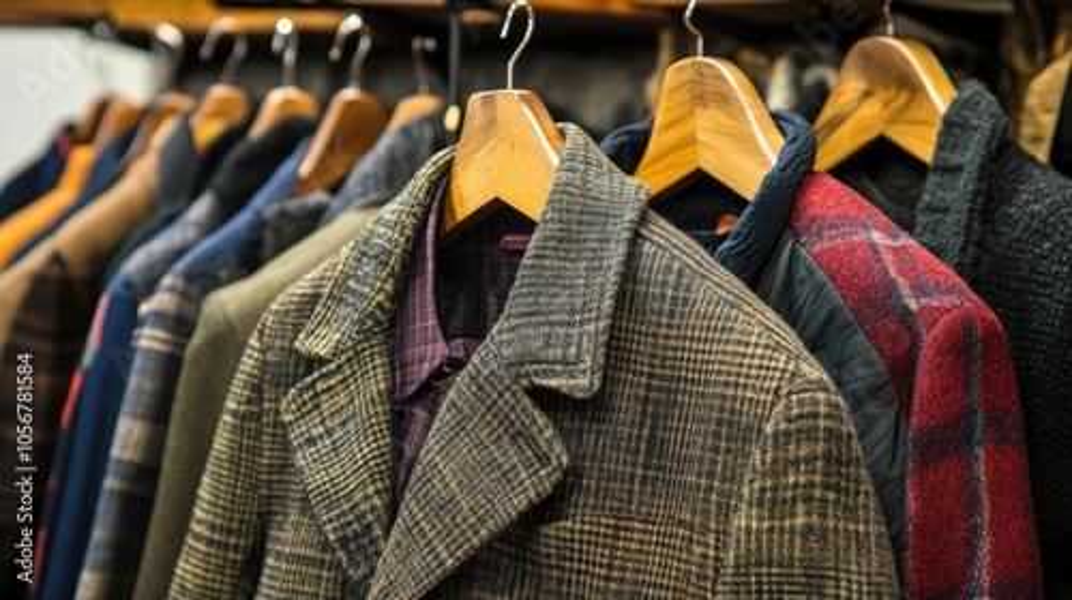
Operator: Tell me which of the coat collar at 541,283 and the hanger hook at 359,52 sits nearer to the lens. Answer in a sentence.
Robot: It looks like the coat collar is nearer.
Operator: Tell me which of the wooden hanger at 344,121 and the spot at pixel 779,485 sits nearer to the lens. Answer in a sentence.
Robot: It looks like the spot at pixel 779,485 is nearer.
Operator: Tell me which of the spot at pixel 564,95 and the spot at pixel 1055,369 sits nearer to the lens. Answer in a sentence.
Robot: It looks like the spot at pixel 1055,369 is nearer.
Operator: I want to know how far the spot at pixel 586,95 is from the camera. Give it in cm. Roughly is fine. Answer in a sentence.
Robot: Its depth is about 226 cm.
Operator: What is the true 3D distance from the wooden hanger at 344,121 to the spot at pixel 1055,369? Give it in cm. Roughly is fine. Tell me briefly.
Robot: approx 83 cm
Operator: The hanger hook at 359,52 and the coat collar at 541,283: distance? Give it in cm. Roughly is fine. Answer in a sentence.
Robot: That's roughly 76 cm.
